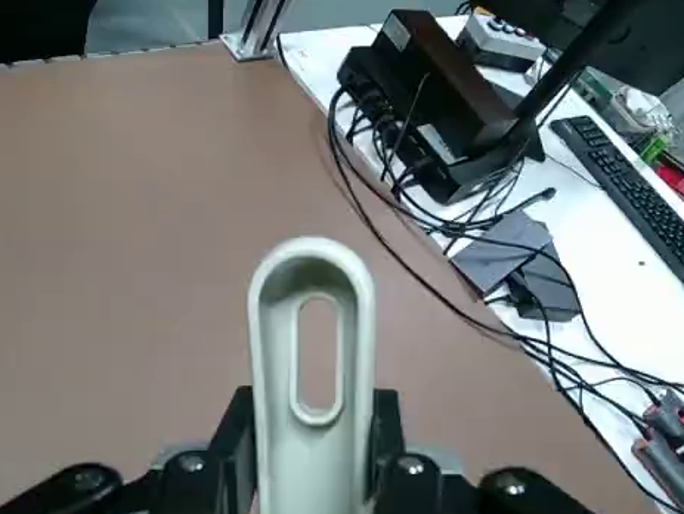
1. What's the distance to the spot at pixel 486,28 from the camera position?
It's about 108.1 centimeters away.
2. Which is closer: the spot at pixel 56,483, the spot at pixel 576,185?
The spot at pixel 56,483 is nearer the lens.
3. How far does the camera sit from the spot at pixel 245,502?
Approximately 12.9 centimeters.
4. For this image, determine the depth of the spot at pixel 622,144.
118.5 centimeters or so.
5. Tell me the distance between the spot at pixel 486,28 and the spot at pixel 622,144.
Around 38.6 centimeters.
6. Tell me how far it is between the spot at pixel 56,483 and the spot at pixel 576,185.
It comes to 103.3 centimeters.
